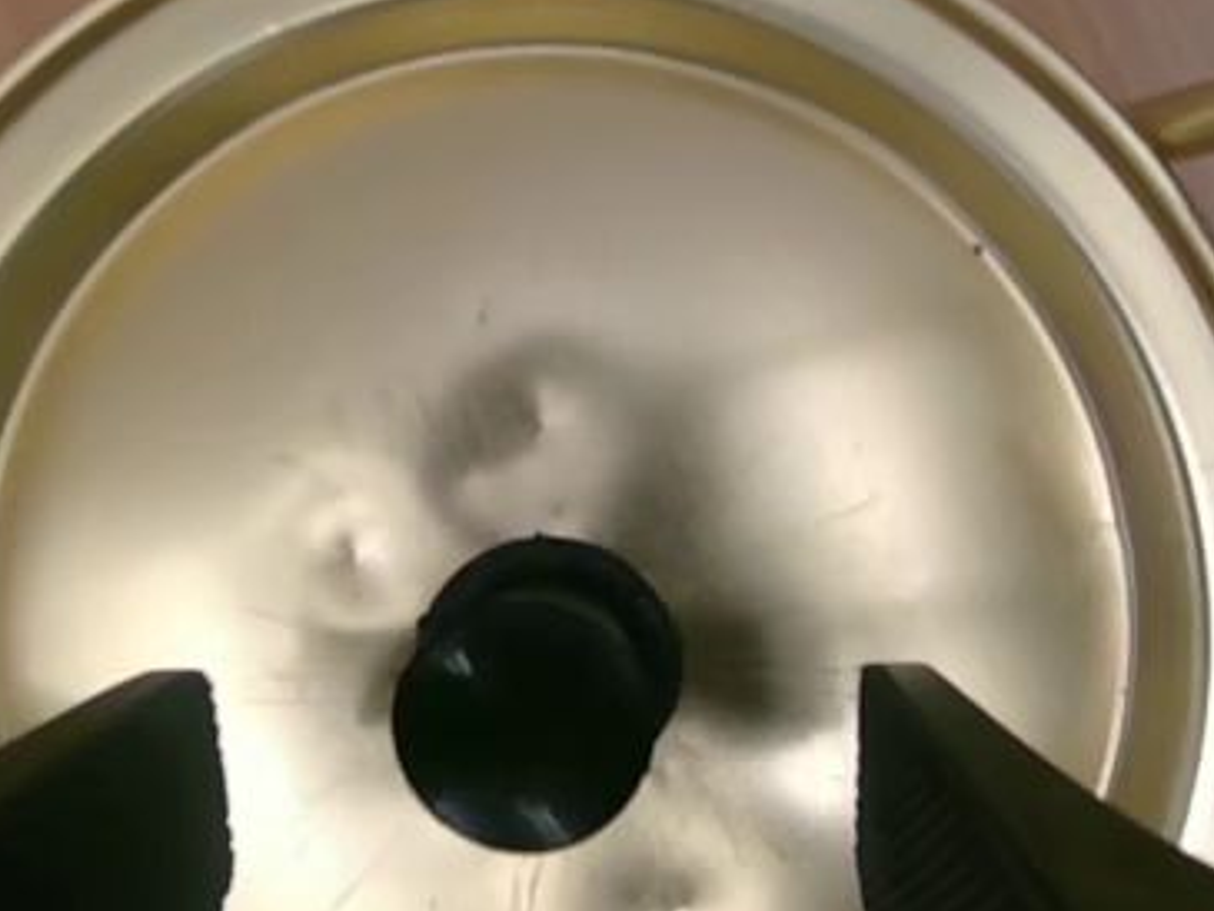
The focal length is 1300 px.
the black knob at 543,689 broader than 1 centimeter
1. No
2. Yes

2.

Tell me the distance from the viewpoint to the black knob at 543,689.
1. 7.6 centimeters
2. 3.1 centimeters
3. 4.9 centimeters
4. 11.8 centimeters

4.

